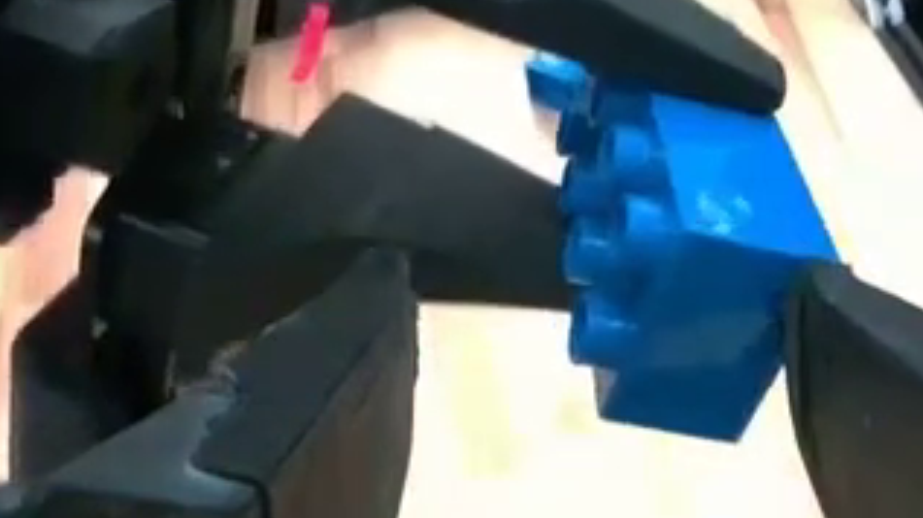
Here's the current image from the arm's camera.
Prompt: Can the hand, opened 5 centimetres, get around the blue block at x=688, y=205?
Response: Yes

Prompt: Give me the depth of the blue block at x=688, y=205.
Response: 10.6 centimetres

